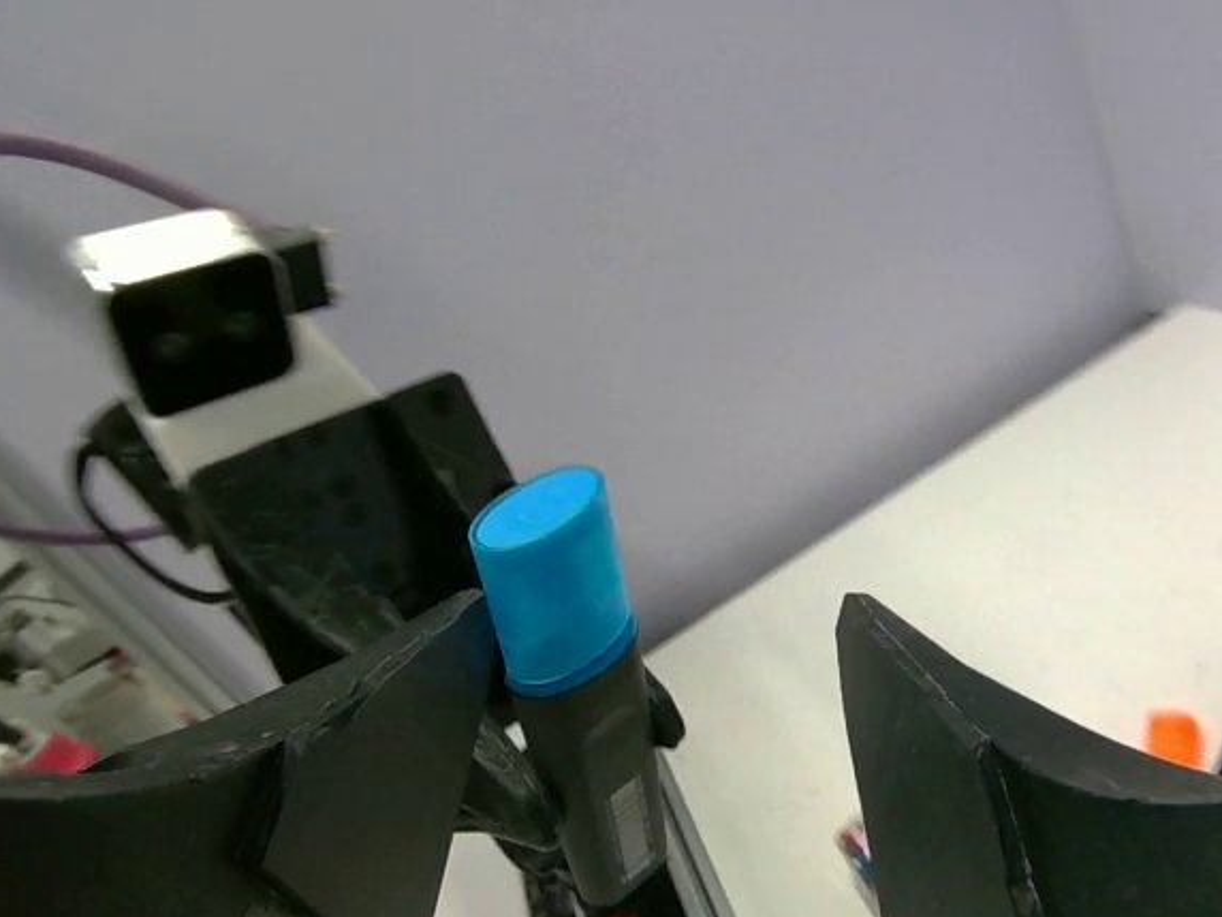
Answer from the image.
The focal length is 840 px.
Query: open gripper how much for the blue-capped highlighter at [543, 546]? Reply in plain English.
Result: Around 2.4 cm across.
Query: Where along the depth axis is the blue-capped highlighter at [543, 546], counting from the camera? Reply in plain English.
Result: About 12.9 cm from the camera.
